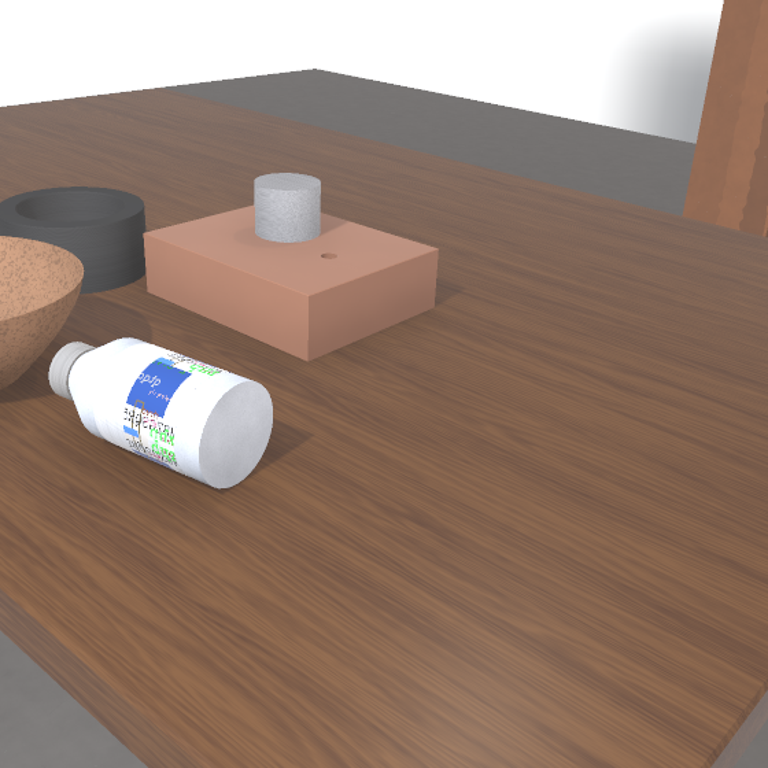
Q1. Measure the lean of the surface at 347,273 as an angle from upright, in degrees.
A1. 88 deg.

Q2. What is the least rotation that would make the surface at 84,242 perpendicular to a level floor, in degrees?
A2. 0 deg.

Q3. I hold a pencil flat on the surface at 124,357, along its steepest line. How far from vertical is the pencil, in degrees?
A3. 72 deg.

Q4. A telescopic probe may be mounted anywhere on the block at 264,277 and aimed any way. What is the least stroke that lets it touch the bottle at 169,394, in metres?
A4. 0.102 m.

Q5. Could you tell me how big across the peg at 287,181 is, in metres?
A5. 0.045 m.

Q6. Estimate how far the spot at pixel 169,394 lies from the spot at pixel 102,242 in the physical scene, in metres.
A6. 0.257 m.

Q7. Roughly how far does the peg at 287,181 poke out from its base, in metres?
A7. 0.036 m.

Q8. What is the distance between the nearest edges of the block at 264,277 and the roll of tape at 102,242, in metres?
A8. 0.020 m.

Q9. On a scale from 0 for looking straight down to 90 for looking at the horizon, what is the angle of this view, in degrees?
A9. 63 deg.

